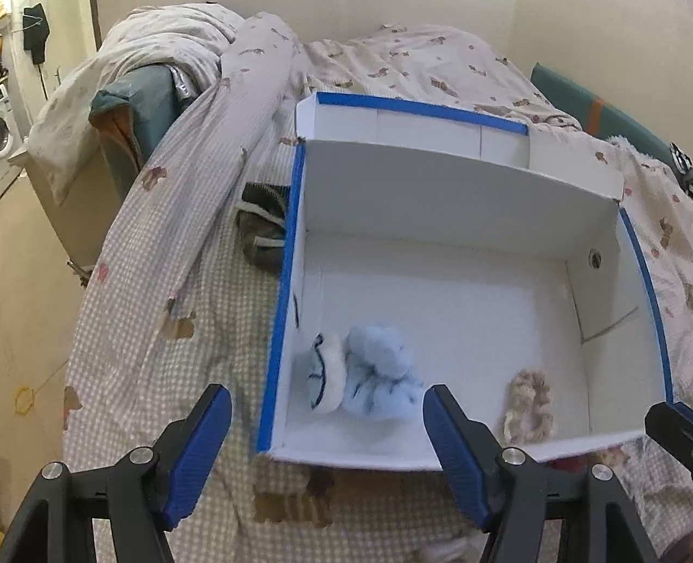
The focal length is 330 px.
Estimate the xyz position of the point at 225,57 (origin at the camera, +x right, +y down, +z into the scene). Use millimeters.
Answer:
(-285, -556, 646)

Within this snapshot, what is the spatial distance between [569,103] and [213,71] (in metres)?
1.358

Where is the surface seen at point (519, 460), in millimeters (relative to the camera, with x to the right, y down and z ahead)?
(43, 43, 66)

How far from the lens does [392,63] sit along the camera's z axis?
976mm

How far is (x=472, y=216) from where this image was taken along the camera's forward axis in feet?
1.030

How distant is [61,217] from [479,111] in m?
1.271

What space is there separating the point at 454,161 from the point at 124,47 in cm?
66.9

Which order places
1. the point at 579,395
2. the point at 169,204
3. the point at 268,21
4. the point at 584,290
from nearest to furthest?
the point at 579,395, the point at 584,290, the point at 169,204, the point at 268,21

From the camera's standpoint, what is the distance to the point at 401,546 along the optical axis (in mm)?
192

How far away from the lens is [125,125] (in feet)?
1.141

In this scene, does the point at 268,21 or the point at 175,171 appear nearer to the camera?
the point at 175,171

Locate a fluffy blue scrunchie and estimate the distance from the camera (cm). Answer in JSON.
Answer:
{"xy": [380, 370], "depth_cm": 24.6}

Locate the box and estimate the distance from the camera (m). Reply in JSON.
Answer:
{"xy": [467, 202], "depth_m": 0.297}

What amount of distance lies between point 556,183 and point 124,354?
44.8 centimetres

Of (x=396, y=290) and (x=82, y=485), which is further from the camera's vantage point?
(x=396, y=290)

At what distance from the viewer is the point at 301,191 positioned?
0.243 metres

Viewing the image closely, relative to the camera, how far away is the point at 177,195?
378 mm

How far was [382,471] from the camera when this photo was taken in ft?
0.776

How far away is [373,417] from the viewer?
0.248 m
